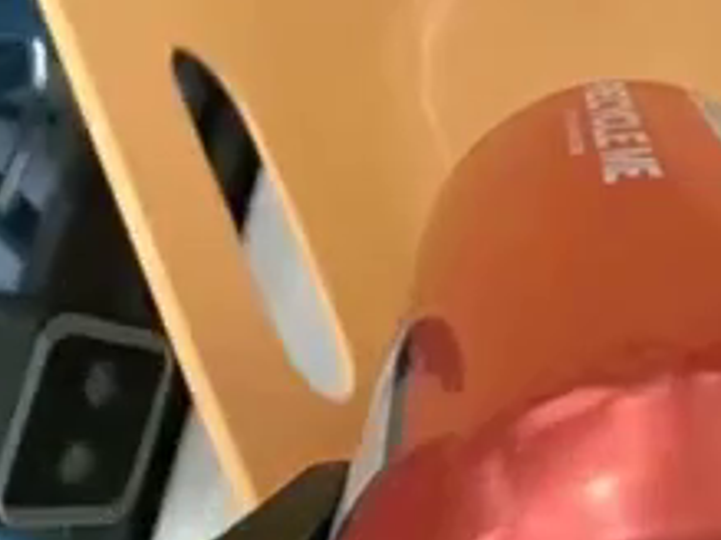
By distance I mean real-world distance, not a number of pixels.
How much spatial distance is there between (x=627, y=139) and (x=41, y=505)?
160mm

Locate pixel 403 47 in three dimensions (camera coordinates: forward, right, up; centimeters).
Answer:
(26.2, 1.1, 5.2)

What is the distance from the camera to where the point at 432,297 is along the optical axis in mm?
110

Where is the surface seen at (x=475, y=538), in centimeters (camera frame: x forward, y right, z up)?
(7.1, 0.8, -1.8)

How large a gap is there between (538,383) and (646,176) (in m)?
0.039

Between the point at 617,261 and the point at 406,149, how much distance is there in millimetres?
166

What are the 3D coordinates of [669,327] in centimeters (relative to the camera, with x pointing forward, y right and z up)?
(7.9, 2.3, -0.4)

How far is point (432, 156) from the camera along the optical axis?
0.257 meters

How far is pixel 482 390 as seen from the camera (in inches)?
3.25

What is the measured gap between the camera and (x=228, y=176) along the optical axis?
0.275m

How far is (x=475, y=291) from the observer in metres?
0.102

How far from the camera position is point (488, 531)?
7.1 centimetres

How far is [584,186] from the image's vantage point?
111mm

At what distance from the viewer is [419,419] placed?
0.086 metres

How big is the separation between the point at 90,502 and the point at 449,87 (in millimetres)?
123

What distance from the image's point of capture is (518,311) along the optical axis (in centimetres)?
9.2

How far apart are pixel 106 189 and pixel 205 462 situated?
0.067 meters
